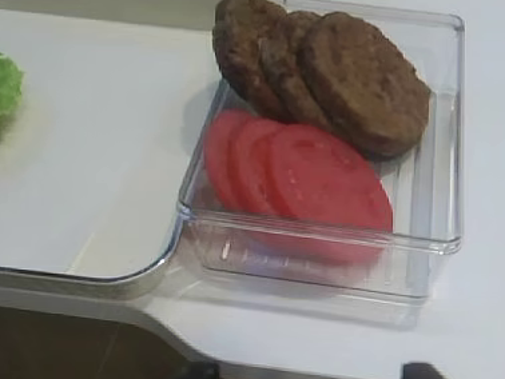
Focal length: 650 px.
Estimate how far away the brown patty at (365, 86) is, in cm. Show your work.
Actual size ≈ 8.8 cm
Edge pixels: (314, 24), (414, 144)
Size in pixels = √((414 − 314)² + (144 − 24)²) = 156 px
Depth = focal length × actual size / size in pixels = 650 × 8.8 / 156 = 36.7 cm
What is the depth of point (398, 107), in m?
0.385
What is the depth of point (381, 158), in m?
0.385
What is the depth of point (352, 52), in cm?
37.7
